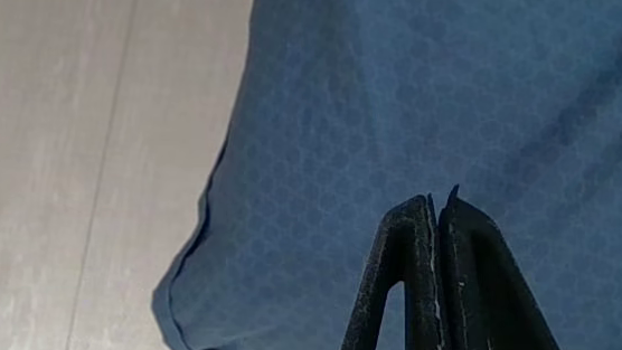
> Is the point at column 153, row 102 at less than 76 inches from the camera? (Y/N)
Y.
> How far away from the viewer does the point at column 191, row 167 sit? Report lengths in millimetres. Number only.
978
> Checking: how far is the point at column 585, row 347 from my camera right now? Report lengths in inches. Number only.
10.4
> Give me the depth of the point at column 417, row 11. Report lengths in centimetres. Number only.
25.5
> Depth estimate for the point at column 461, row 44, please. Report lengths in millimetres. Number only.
254
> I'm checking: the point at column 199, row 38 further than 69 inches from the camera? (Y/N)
N.
